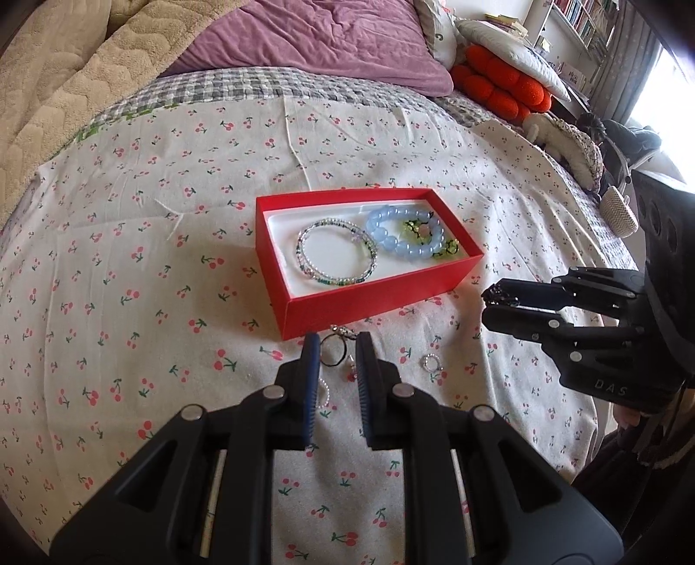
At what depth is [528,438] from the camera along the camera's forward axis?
0.17 meters

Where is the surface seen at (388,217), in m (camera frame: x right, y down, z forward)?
(0.048, -0.051, 0.237)

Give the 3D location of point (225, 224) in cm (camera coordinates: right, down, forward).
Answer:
(-10.0, -4.4, 22.6)

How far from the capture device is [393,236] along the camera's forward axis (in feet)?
0.71

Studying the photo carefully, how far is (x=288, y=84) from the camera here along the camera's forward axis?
14.19 inches

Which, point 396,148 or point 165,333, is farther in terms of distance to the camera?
point 396,148

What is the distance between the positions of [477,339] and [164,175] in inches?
13.84

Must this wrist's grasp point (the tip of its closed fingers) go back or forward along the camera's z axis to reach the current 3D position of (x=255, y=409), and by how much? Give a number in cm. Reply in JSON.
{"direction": "back", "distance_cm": 6.1}

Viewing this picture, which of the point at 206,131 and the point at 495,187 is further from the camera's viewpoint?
the point at 495,187

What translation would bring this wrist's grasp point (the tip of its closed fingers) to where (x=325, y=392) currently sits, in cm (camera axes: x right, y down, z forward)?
(-0.7, 5.0, 4.7)

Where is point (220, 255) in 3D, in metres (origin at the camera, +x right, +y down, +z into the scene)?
(-0.094, -0.015, 0.204)

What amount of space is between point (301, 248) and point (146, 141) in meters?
0.27

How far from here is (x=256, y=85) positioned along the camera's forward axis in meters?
0.33

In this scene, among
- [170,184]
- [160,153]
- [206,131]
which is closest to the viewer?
[170,184]

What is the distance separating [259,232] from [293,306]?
0.252ft

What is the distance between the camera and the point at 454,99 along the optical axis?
62.4cm

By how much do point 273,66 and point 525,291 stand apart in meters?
0.60

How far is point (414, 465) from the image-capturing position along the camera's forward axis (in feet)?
0.16

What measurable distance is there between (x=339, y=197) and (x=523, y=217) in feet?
1.21

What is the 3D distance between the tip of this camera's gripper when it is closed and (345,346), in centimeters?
6.8

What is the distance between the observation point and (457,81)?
0.71m

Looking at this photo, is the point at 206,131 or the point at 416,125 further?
the point at 416,125

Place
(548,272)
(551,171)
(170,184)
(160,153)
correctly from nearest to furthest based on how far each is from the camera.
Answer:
(170,184) → (160,153) → (548,272) → (551,171)

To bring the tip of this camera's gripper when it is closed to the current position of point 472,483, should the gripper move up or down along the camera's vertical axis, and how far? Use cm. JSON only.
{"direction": "down", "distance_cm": 2.2}

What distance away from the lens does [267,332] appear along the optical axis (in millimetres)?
190

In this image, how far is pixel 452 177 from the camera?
377mm

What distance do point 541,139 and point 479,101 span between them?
0.26 meters
